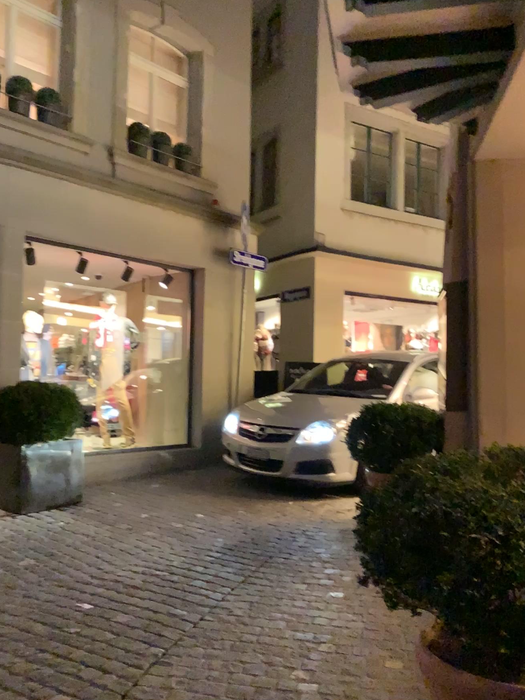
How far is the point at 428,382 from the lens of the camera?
4925 millimetres

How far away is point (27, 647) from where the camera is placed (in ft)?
9.48

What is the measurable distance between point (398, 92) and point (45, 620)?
3564 millimetres

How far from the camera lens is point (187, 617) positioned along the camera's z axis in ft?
10.7

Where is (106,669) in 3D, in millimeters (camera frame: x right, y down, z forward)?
(-664, 1354, 2702)

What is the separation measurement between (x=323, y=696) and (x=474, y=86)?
10.6ft

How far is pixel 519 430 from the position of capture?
451 cm

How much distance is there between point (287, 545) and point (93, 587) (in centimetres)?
143

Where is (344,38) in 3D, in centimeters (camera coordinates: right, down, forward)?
(43, -164, 338)

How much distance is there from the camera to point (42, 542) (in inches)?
180

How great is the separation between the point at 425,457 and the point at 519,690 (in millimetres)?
654

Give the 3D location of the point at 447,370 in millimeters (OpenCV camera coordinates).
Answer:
(1358, 150, 4707)

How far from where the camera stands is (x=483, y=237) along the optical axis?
4.71m

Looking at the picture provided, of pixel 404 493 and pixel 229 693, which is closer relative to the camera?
pixel 404 493

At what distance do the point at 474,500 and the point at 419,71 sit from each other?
272 cm

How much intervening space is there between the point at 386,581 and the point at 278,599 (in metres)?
1.77

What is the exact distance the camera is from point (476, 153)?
4542mm

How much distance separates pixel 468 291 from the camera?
4678mm

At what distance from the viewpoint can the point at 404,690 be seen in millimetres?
2523
